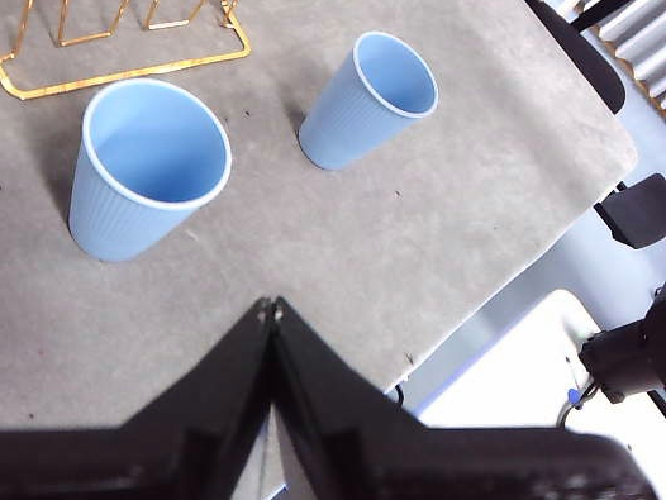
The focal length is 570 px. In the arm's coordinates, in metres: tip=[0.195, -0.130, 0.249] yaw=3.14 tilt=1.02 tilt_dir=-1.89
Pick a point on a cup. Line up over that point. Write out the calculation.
Cup: pixel (155, 158)
Going straight down, the gripper lands at: (73, 475)
Gap right in the image ≈ 0.010 m
Gap up in the image ≈ 0.181 m
Image right, in the arm's axes = (cos(yaw), sin(yaw)) = (cos(3.14), sin(3.14)) = (-1.000, 0.002)
Image up, in the arm's axes = (-sin(yaw), cos(yaw)) = (-0.002, -1.000)
Move = gap right × image right + gap up × image up = 0.010 × (-1.000, 0.002) + 0.181 × (-0.002, -1.000) = (-0.010, -0.181) m
Goal = tip + move = (0.195, -0.130) + (-0.010, -0.181) = (0.185, -0.311) m
Length of the move = √((-0.010)² + (-0.181)²) = 0.181 m
Lined up already (within 0.02 m)? 0.181 ≥ 0.02, so no
